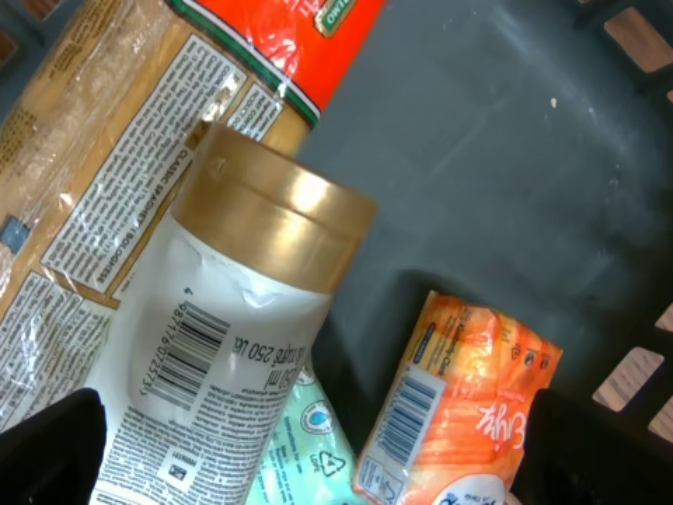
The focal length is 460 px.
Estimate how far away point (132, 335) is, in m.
0.116
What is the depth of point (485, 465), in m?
0.146
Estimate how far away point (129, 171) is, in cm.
12.5
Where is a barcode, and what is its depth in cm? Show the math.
Pixel: (201, 331)
Endpoints: (167, 399), (208, 313)
Size in the image = sqrt((208 - 167)^2 + (399 - 313)^2) = 95 px
Physical size: about 2.4 cm
Distance = focal length * physical size / size in the image = 460 * 2.4 / 95 = 11.6 cm
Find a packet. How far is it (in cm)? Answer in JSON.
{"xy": [440, 456], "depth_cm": 14.1}
